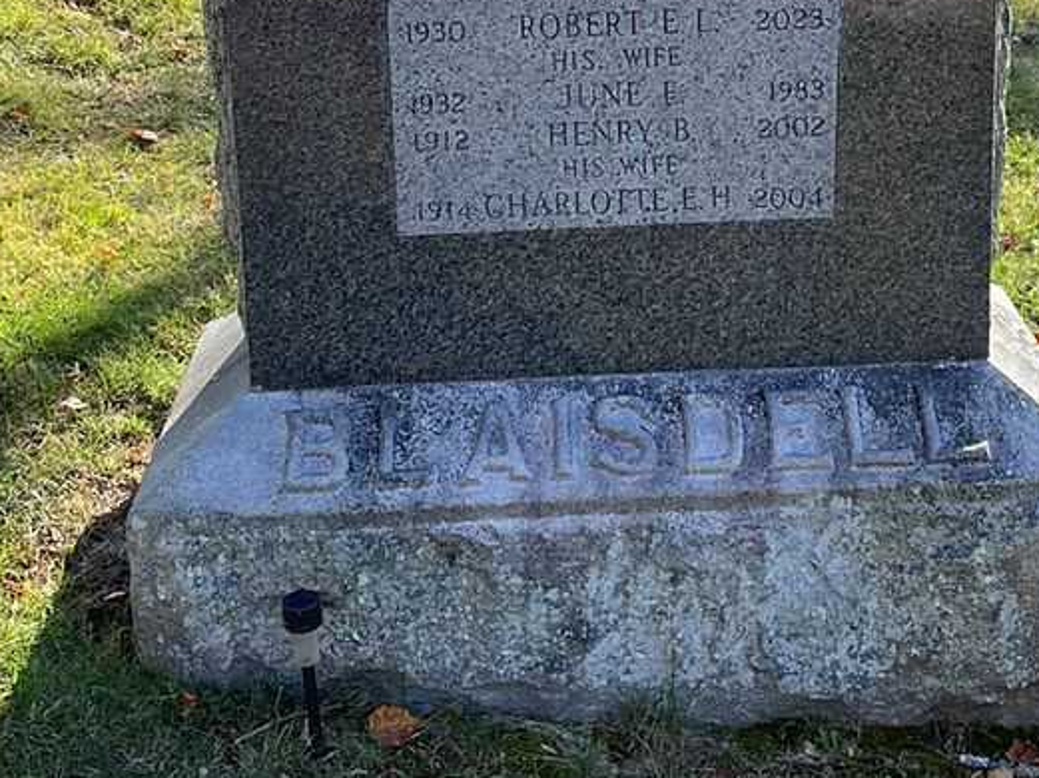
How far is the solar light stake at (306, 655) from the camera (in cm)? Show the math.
Endpoints: (311, 590), (312, 752)
True size ≈ 31.8 cm
Apparent size = √((312 − 311)² + (752 − 590)²) = 162 px
Focal length ≈ 1700 px
Depth = focal length × true size ÷ apparent size = 1700 × 31.8 ÷ 162 = 333.7 cm
